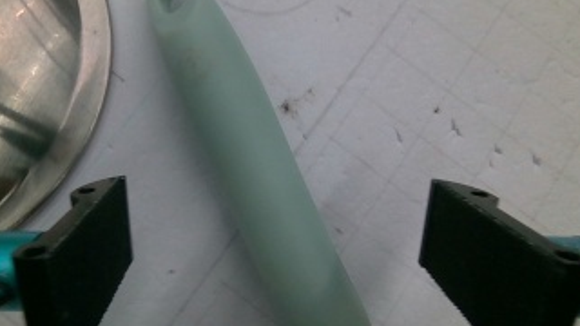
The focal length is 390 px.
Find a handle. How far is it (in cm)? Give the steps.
Pixel: (252, 172)
Endpoints: (215, 170), (285, 138)
Span in pixels = √((285 - 215)² + (170 - 138)²) = 77 px
Actual span ≈ 2.2 cm
Distance = focal length · actual span / span in pixels = 390 · 2.2 / 77 = 11.1 cm
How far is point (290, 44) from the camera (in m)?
0.135
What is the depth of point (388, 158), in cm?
13.2
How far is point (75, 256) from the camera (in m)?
0.070
